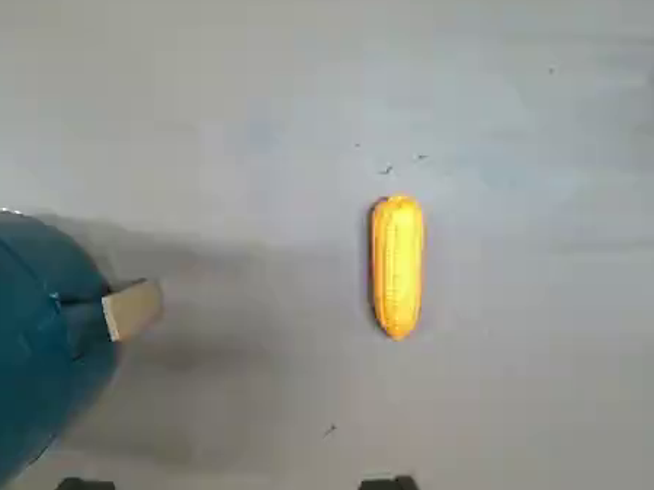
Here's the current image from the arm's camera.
Operator: If the photo is cropped starting at the upper edge, would the corn be removed before the tan handle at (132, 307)? Return JSON.
Robot: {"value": "yes"}
Operator: Is it untrue that the corn is not left of the tan handle? Return JSON.
Robot: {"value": "no"}
Operator: Would you be wrong to say the tan handle is in neither the centre nor the left of the picture? Return JSON.
Robot: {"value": "yes"}
Operator: Which side of the photo, bottom or top, should a crop start from so that the tan handle disappears before the corn? Return JSON.
Robot: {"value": "bottom"}
